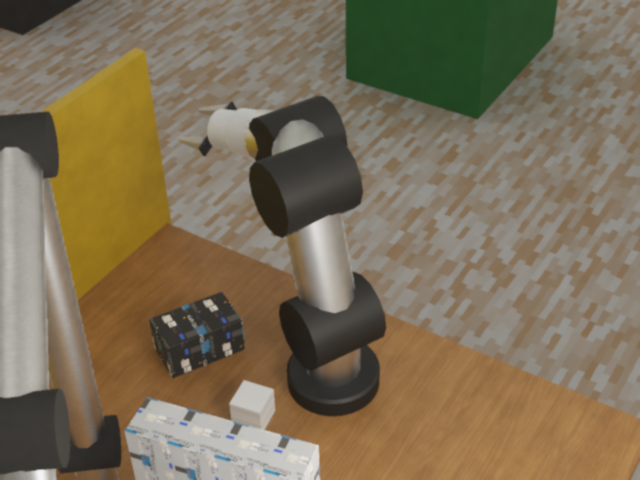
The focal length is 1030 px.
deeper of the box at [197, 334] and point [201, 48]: Point [201, 48].
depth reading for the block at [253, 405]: 1.4 m.
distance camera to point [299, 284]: 1.4 m.
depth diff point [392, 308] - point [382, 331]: 1.2 m.
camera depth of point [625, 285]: 2.7 m.
